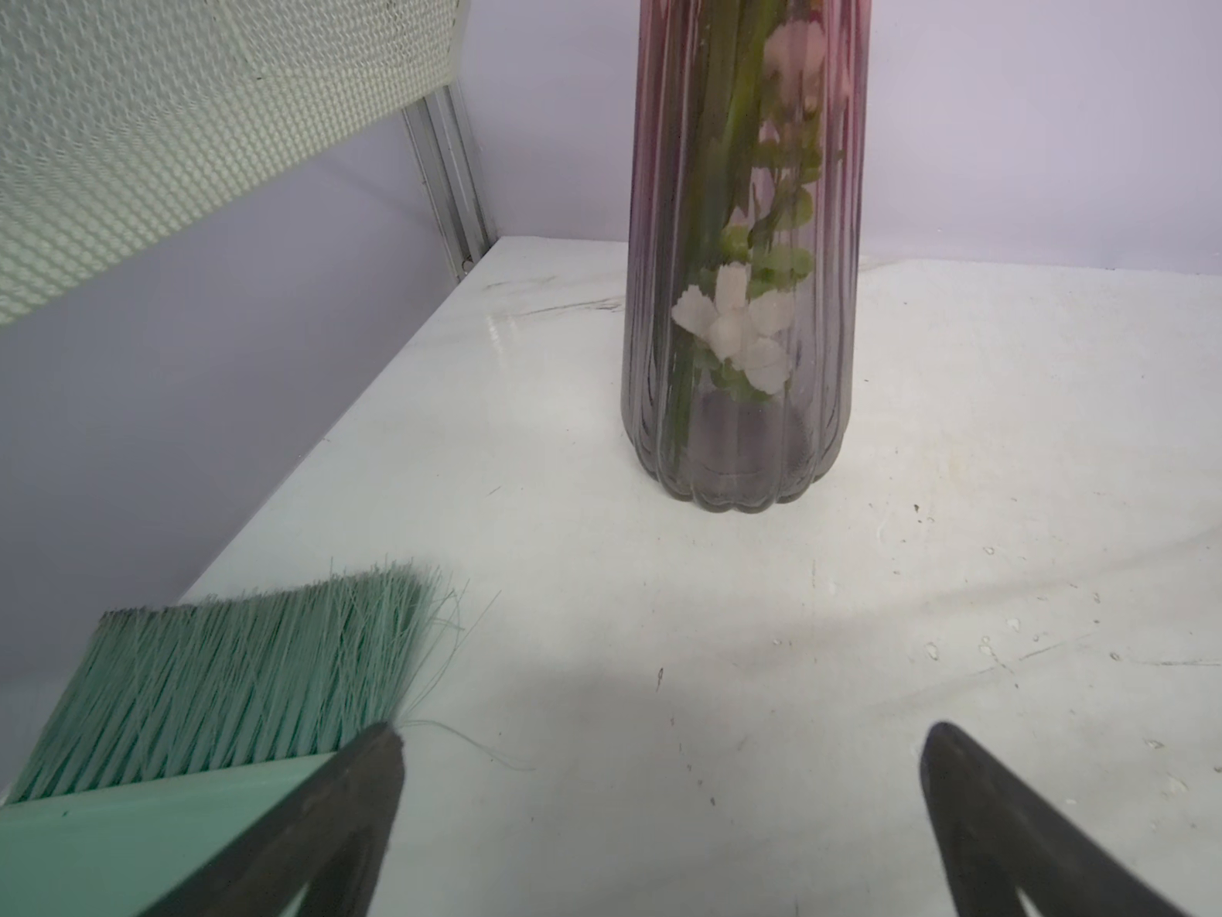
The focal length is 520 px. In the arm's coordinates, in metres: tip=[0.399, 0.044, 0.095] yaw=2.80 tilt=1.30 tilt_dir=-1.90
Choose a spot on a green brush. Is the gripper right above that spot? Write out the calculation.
Green brush: pixel (244, 668)
Spot straight below the gripper: (683, 865)
Gap right in the picture ≈ -0.156 m
Gap up in the picture ≈ 0.054 m
Picture right, in the arm's axes = (cos(yaw), sin(yaw)) = (cos(2.80), sin(2.80)) = (-0.942, 0.335)
Picture up, in the arm's axes = (-sin(yaw), cos(yaw)) = (-0.335, -0.942)
Move = gap right · picture right + gap up · picture up = -0.156 · (-0.942, 0.335) + 0.054 · (-0.335, -0.942) = (0.129, -0.103) m
New position = tip + move = (0.399, 0.044) + (0.129, -0.103) = (0.528, -0.059) m
Distance to move = √(0.129² + (-0.103)²) = 0.165 m
Lined up (within 0.02 m)? 0.165 ≥ 0.02, so no
